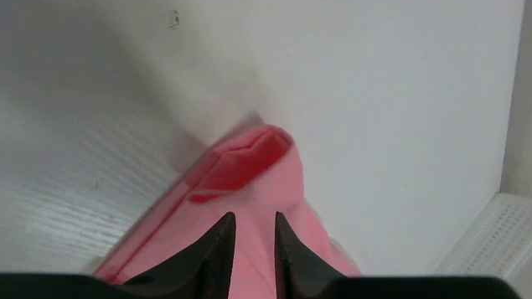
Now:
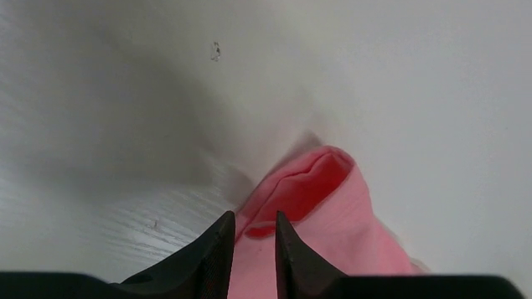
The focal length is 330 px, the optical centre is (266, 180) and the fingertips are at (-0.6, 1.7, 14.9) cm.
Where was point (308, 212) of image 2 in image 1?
[246, 184]
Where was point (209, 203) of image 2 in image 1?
[154, 169]
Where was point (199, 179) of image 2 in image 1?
[146, 145]
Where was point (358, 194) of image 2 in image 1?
[292, 172]
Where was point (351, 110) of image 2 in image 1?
[292, 95]
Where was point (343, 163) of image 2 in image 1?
[283, 142]
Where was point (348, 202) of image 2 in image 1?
[283, 178]
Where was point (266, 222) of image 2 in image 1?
[208, 191]
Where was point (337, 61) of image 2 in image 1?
[285, 50]
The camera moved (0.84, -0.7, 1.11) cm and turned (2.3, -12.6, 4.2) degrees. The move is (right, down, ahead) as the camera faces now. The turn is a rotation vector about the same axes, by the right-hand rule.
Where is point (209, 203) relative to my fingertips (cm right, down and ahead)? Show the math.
Same point in image 1: (154, 169)
Lens distortion: small
Corrected for the turn = (154, 169) rotated by (-2.3, 12.6, -4.2) degrees = (230, 188)
Parallax in x = 230 - 209 = 21 px
Pixels from centre = 230 - 266 = -36 px
Depth = (focal length * move right - pixels from centre * move ahead) / parallax = (330 * 0.84 - (-36) * 1.11) / 21 = (277.2 - (-39.96)) / 21 = 317.16 / 21 = 15.1 cm
Right of the camera = (x - centre x) * depth / focal length = (209 - 266) * 15.1 / 330 = -2.6 cm
Down from the camera = (y - centre y) * depth / focal length = (203 - 180) * 15.1 / 330 = 1.1 cm
From the fingertips = (right, down, depth) - fingertips = (-2.6, 1.1, 15.1) - (-0.6, 1.7, 14.9) = (-2.0, -0.6, 0.2) cm
Would the fingertips close on that exact spot? maybe
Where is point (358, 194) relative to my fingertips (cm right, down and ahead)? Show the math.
Same point in image 1: (292, 172)
Lens distortion: small, but the shift is too small to rely on once the turn is undone
Depth: about 19.5 cm
Right of the camera = (x - centre x) * depth / focal length = (358 - 266) * 19.5 / 330 = 5.4 cm
Down from the camera = (y - centre y) * depth / focal length = (194 - 180) * 19.5 / 330 = 0.8 cm
From the fingertips = (right, down, depth) - fingertips = (5.4, 0.8, 19.5) - (-0.6, 1.7, 14.9) = (6.0, -0.9, 4.6) cm
Would the fingertips close on that exact spot? no
